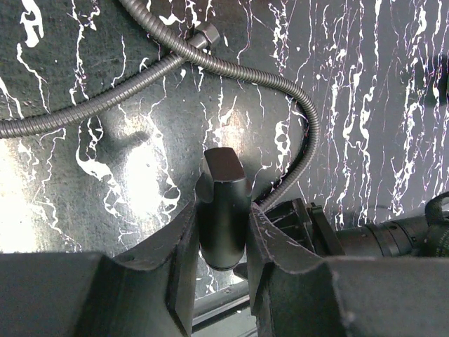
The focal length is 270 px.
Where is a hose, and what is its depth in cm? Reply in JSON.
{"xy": [150, 22], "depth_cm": 22.9}
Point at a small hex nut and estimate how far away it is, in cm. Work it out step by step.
Position in the image: (205, 28)
Edges: (200, 23), (217, 42)
Span in pixels = √((217 − 200)² + (42 − 23)²) = 25 px
True span ≈ 2.2 cm
Depth = focal length × true span / span in pixels = 270 × 2.2 / 25 = 23.8 cm
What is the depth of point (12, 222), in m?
0.218
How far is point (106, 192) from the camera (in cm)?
25.1
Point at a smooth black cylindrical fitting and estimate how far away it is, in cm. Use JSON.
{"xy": [223, 186], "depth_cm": 10.6}
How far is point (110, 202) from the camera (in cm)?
25.5
